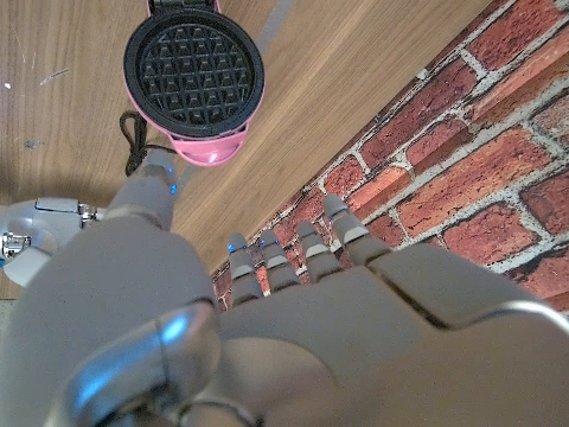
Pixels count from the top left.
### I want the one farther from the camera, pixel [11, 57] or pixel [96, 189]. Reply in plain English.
I'd go with pixel [96, 189].

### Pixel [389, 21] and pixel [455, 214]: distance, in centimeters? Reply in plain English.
I get 26.6cm.

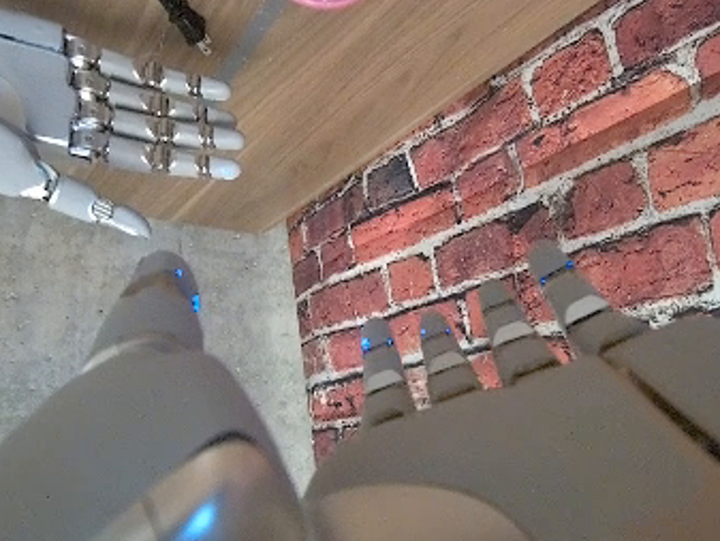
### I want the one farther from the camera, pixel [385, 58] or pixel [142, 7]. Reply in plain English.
I'd go with pixel [385, 58].

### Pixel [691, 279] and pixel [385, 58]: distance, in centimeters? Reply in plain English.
I get 36.4cm.

